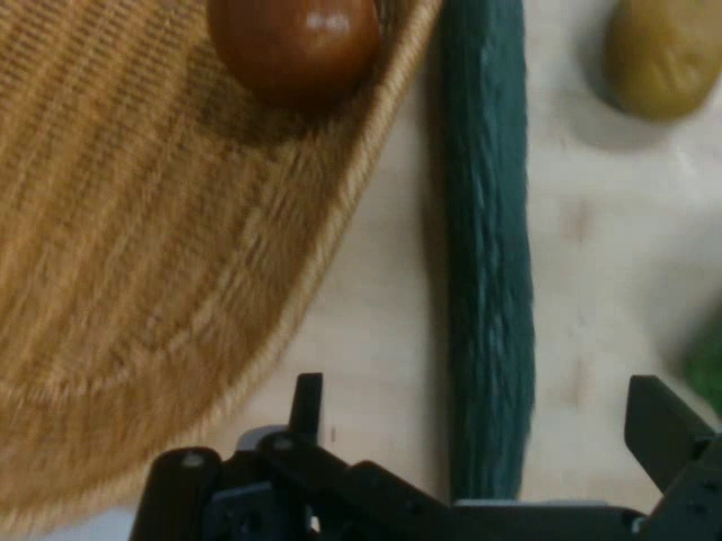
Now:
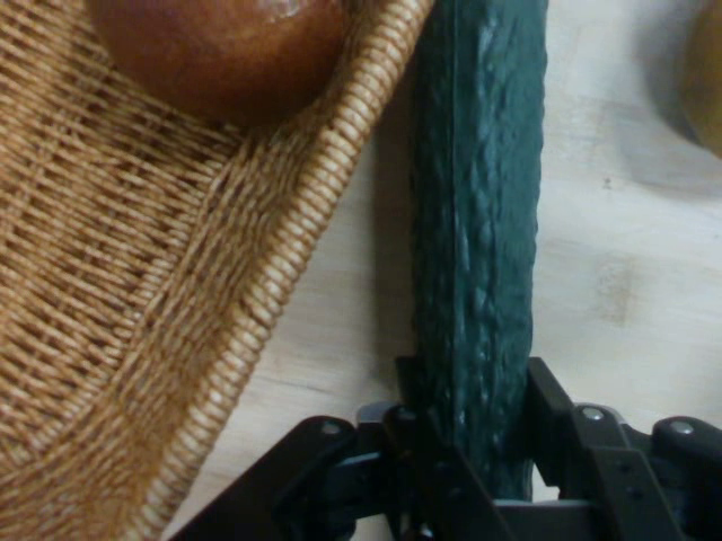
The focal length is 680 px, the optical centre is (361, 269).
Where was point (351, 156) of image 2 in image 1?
[396, 109]
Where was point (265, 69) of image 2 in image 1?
[334, 68]
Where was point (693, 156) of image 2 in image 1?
[622, 123]
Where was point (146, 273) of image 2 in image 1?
[245, 223]
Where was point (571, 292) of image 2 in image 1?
[544, 221]
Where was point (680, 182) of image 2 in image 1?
[614, 141]
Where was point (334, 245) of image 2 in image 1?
[375, 197]
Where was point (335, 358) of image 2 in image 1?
[381, 276]
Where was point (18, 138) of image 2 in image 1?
[151, 135]
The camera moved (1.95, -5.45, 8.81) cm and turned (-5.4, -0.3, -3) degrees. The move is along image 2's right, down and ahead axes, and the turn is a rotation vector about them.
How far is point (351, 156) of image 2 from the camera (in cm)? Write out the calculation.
Same point in image 1: (396, 109)
Lens distortion: small
Corrected for the turn = (396, 109) rotated by (5.4, 0.3, 3) degrees = (411, 42)
Disparity in y = 42 - 156 = -114 px
Pixels from centre = 42 - 269 = -227 px
Depth = (focal length · move down - pixels from centre · move ahead) / disparity = (680 · (-5.45) - (-227) · 8.81) / (-114) = (-3706 - (-1999.87)) / (-114) = -1706.13 / (-114) = 15.0 cm
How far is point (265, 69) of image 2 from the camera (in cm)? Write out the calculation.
Same point in image 1: (334, 68)
Lens distortion: small
Corrected for the turn = (334, 68) rotated by (5.4, 0.3, 3) degrees = (349, -5)
Disparity in x = 349 - 265 = 84 px
Pixels from centre = 349 - 361 = -12 px
Depth = (focal length · move right - pixels from centre · move ahead) / disparity = (680 · 1.95 - (-12) · 8.81) / 84 = (1326 - (-105.72)) / 84 = 1431.72 / 84 = 17.0 cm
